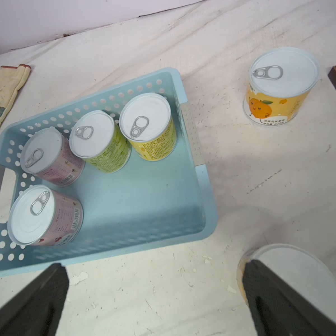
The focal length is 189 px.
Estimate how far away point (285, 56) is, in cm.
24.2
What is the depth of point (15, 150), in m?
0.314
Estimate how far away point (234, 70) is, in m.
0.329
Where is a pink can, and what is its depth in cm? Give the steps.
Location: (32, 217)
Endpoints: (12, 207), (76, 235)
Size in pixels = √((76 - 12)² + (235 - 207)²) = 70 px
Real size ≈ 9.7 cm
Depth = focal length × real size / size in pixels = 189 × 9.7 / 70 = 26.2 cm
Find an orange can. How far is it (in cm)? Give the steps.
Location: (283, 72)
Endpoints: (251, 67), (303, 101)
Size in pixels = √((303 - 251)² + (101 - 67)²) = 62 px
Real size ≈ 7.5 cm
Depth = focal length × real size / size in pixels = 189 × 7.5 / 62 = 22.9 cm
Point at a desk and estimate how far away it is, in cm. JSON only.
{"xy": [266, 180], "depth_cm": 24.9}
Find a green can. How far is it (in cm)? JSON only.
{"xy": [91, 133], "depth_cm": 28.0}
